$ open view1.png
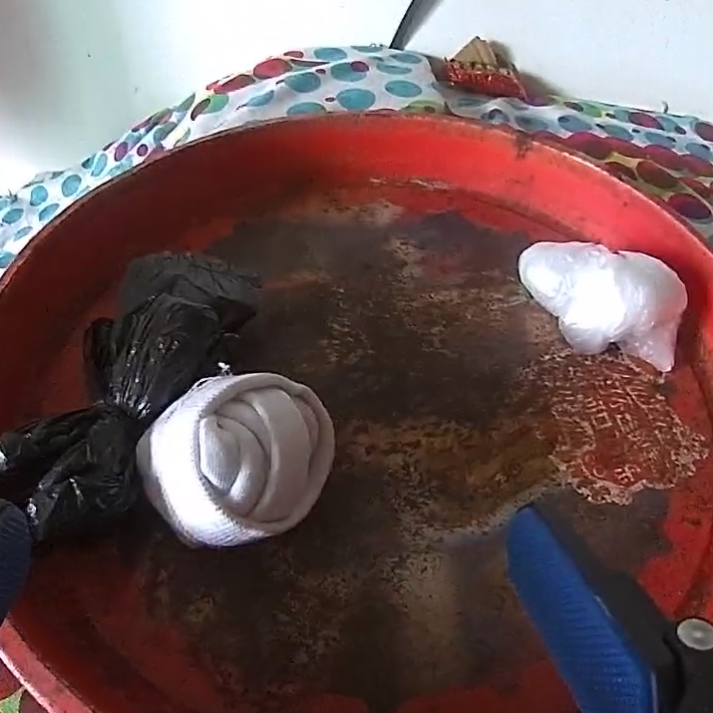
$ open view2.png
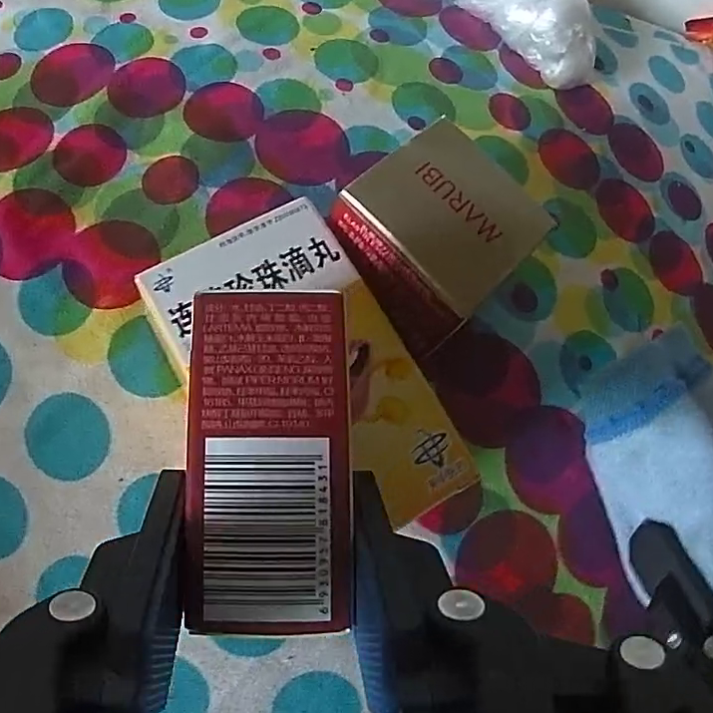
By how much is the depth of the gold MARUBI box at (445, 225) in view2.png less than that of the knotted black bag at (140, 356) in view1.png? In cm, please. 5.9
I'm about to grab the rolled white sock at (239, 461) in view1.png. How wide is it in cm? 6.2
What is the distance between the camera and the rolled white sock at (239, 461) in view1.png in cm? 16.5
